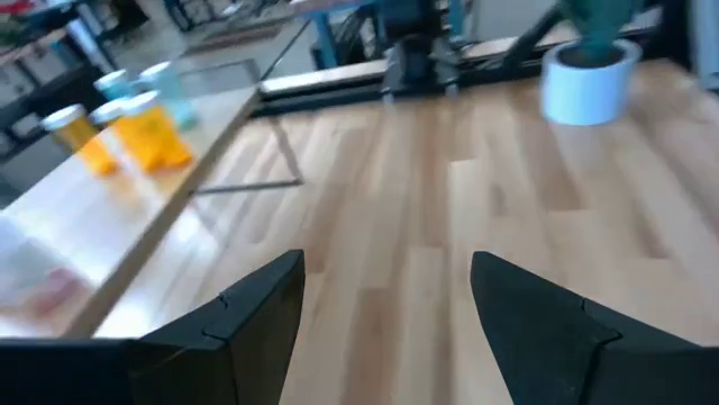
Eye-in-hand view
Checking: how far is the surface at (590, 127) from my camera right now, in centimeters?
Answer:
46.2cm.
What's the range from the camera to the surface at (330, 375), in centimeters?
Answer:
30.4cm.
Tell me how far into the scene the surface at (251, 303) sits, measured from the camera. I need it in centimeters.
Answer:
Its depth is about 7.0cm.
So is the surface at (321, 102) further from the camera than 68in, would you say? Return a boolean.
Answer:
false
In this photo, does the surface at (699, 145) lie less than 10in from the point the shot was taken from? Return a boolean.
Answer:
false
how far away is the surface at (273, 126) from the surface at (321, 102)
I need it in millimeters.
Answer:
My estimate is 102mm.
